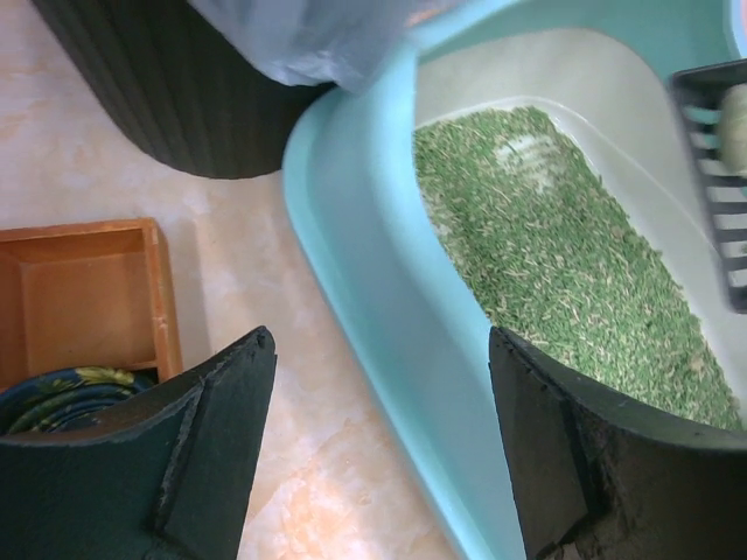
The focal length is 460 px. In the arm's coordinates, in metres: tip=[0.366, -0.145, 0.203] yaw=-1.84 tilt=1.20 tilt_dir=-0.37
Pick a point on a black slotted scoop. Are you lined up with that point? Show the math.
Black slotted scoop: at (698, 90)
Going straight down, the gripper lands at: (324, 387)
Offset right in the picture ~ 0.116 m
Offset up in the picture ~ 0.093 m
Picture right, in the arm's axes = (cos(yaw), sin(yaw)) = (cos(-1.84), sin(-1.84)) = (-0.266, -0.964)
Picture up, in the arm's axes = (-sin(yaw), cos(yaw)) = (0.964, -0.266)
Move = offset right * picture right + offset up * picture up = 0.116 * (-0.266, -0.964) + 0.093 * (0.964, -0.266) = (0.059, -0.137) m
Goal = tip + move = (0.366, -0.145) + (0.059, -0.137) = (0.425, -0.282) m
Distance to move = sqrt(0.059**2 + (-0.137)**2) = 0.149 m
Lined up (within 0.02 m)? 0.149 >= 0.02, so no
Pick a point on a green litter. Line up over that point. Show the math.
Green litter: at (543, 245)
Going straight down, the gripper lands at: (324, 387)
Offset right in the picture ~ 0.170 m
Offset up in the picture ~ 0.113 m
Picture right, in the arm's axes = (cos(yaw), sin(yaw)) = (cos(-1.84), sin(-1.84)) = (-0.266, -0.964)
Picture up, in the arm's axes = (-sin(yaw), cos(yaw)) = (0.964, -0.266)
Move = offset right * picture right + offset up * picture up = 0.170 * (-0.266, -0.964) + 0.113 * (0.964, -0.266) = (0.064, -0.194) m
Goal = tip + move = (0.366, -0.145) + (0.064, -0.194) = (0.430, -0.339) m
Distance to move = sqrt(0.064**2 + (-0.194)**2) = 0.204 m
Lined up before moving (within 0.02 m)? 0.204 >= 0.02, so no
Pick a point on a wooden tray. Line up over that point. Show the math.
Wooden tray: at (86, 291)
Going straight down, the gripper lands at: (324, 387)
Offset right in the picture ~ -0.158 m
Offset up in the picture ~ 0.057 m
Picture right, in the arm's axes = (cos(yaw), sin(yaw)) = (cos(-1.84), sin(-1.84)) = (-0.266, -0.964)
Picture up, in the arm's axes = (-sin(yaw), cos(yaw)) = (0.964, -0.266)
Move = offset right * picture right + offset up * picture up = -0.158 * (-0.266, -0.964) + 0.057 * (0.964, -0.266) = (0.097, 0.137) m
Goal = tip + move = (0.366, -0.145) + (0.097, 0.137) = (0.463, -0.008) m
Distance to move = sqrt(0.097**2 + 0.137**2) = 0.168 m
Lined up before moving (within 0.02 m)? 0.168 >= 0.02, so no
